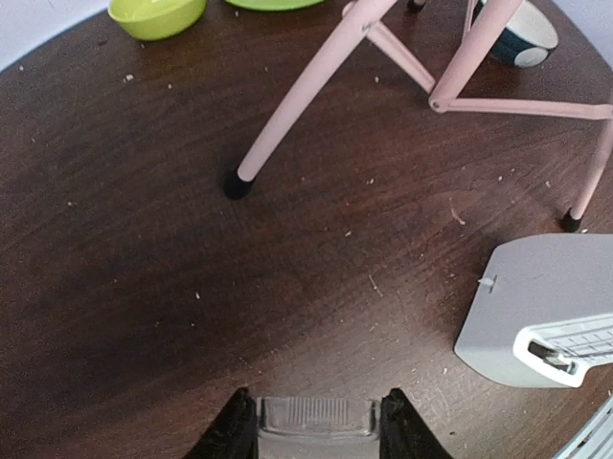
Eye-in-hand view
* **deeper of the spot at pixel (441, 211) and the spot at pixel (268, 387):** spot at pixel (441, 211)
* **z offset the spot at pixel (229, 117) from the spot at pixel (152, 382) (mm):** 58
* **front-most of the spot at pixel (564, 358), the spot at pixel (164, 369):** spot at pixel (564, 358)
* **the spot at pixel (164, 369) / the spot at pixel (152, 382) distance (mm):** 15
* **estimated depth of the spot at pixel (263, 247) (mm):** 235
